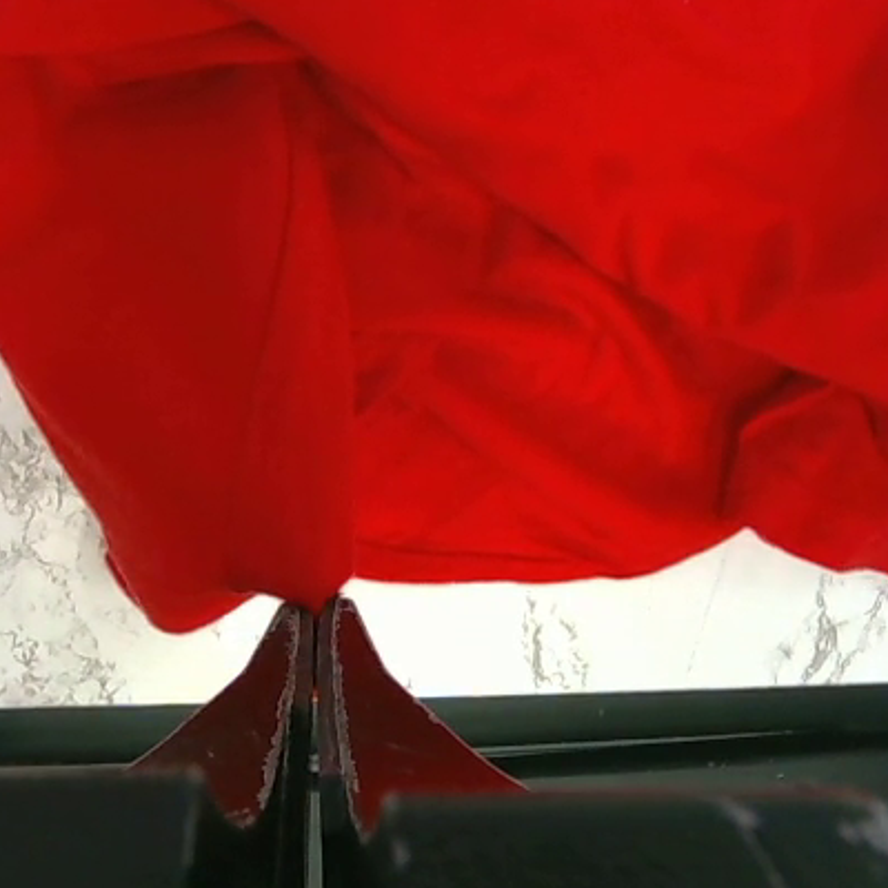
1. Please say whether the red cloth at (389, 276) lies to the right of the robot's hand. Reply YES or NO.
YES.
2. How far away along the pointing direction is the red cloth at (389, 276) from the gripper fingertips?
0.126 metres.
